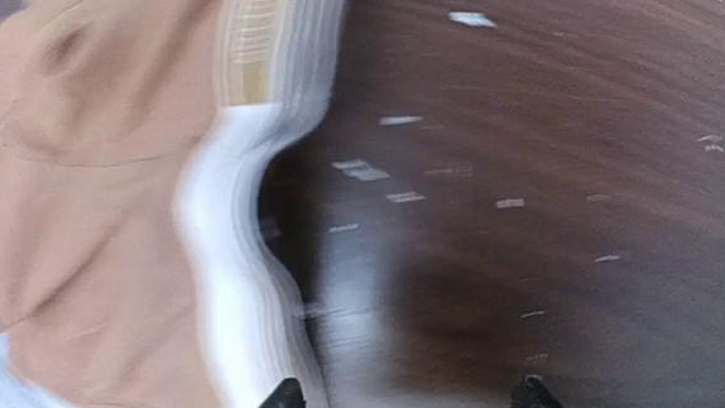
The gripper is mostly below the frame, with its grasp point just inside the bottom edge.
(1) Please give the horizontal and the vertical move that line up the jaws with the tan cloth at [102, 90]. Tell me briefly.
Solution: Approximately 0.139 metres to the left and 0.056 metres up.
(2) How far does the camera sit from the tan cloth? Tell me briefly.
Solution: It's roughly 0.162 metres from the lens.
